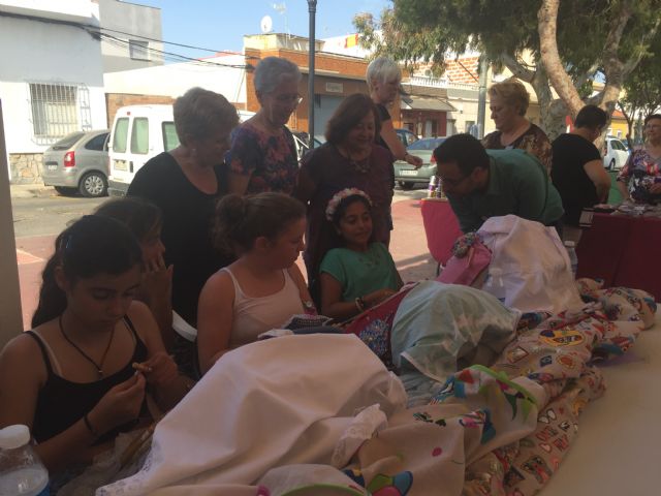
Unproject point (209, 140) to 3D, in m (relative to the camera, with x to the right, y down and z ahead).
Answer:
(-0.47, -0.42, 2.23)

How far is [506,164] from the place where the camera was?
2711 mm

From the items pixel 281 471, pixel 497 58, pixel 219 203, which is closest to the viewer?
pixel 281 471

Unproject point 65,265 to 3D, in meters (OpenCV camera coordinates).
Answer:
(-0.65, 0.04, 1.42)

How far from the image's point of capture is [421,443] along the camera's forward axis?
1255 mm

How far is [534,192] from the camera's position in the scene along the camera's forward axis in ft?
8.95

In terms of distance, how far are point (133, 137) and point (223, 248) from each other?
26.6ft

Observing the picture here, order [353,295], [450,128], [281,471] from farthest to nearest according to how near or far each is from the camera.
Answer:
[450,128], [353,295], [281,471]

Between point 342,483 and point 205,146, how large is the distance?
5.03ft

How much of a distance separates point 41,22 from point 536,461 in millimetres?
15485

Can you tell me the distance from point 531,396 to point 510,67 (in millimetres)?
9712

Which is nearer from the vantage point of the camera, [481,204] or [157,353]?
[157,353]

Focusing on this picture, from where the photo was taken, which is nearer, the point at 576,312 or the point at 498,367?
the point at 498,367

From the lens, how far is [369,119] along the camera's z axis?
2.65 m

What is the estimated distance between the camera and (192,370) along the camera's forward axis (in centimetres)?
203

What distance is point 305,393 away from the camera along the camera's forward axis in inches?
49.8

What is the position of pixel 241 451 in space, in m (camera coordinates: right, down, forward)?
(-0.18, 0.40, 1.13)

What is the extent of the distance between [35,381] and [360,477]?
0.80 m

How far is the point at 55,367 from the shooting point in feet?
4.56

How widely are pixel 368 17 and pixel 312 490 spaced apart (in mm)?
20865

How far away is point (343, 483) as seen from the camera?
1058mm

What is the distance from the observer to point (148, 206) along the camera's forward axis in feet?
6.15

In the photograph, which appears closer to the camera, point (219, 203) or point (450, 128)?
point (219, 203)
